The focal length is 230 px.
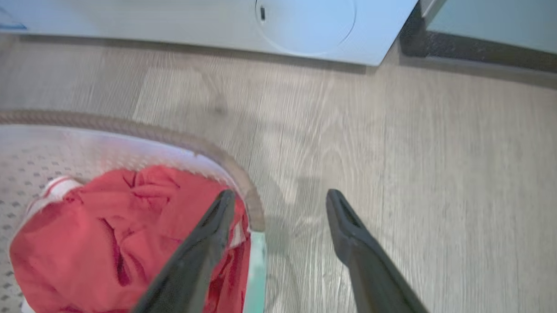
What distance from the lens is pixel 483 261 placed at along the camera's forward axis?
27.5 centimetres

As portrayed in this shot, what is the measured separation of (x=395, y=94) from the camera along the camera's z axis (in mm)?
333

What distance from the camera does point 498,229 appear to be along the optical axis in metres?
0.285

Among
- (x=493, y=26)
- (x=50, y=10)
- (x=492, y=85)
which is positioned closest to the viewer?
(x=493, y=26)

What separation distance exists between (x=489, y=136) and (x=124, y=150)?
0.455 meters

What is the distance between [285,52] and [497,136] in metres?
0.325

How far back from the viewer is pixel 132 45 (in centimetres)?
35.6

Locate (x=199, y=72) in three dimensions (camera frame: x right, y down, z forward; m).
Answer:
(-0.119, -0.127, 0.342)

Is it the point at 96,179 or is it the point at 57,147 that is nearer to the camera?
the point at 57,147

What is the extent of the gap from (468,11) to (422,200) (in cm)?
21.8

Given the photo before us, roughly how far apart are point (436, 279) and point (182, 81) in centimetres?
43.2

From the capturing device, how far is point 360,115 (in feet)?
1.064

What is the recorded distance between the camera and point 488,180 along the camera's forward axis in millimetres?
301

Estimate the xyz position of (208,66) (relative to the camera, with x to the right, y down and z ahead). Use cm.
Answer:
(-10.7, -13.7, 34.4)

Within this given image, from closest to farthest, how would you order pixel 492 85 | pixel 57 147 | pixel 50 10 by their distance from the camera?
pixel 57 147 < pixel 50 10 < pixel 492 85

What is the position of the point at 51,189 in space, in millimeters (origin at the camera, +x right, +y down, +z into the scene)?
(-252, 37, 240)

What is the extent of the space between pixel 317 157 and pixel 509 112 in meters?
0.300

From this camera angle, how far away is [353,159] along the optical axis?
30.9 cm

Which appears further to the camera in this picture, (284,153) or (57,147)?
(284,153)

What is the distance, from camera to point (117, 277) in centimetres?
20.8

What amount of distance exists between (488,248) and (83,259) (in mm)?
462

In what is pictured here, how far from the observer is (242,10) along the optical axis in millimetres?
246

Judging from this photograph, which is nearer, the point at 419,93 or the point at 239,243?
the point at 239,243
